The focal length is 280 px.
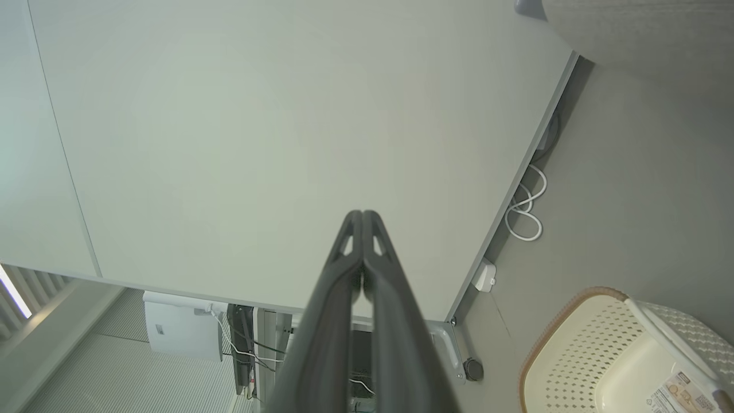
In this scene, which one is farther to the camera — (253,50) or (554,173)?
(554,173)

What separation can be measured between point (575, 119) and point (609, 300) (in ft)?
1.51

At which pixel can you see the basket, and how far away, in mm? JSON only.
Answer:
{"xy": [608, 349], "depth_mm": 437}

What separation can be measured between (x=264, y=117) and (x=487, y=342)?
897 millimetres

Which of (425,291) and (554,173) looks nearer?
(554,173)

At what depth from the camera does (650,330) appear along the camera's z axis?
287mm

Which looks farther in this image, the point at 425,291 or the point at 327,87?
the point at 425,291

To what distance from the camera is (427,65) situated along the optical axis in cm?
59.1

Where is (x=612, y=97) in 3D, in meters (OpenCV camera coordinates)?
(0.514, -0.224, 0.558)

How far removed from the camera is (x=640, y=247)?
0.46m

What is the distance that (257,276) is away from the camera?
88.2cm

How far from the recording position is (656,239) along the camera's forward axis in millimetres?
438

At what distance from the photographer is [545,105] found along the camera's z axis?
2.088 ft

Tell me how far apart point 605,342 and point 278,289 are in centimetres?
82.2

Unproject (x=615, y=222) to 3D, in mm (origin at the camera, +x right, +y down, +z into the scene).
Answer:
(477, 33, 516)

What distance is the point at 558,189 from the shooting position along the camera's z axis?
2.198ft

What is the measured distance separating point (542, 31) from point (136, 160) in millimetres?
983

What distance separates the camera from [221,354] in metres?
1.16
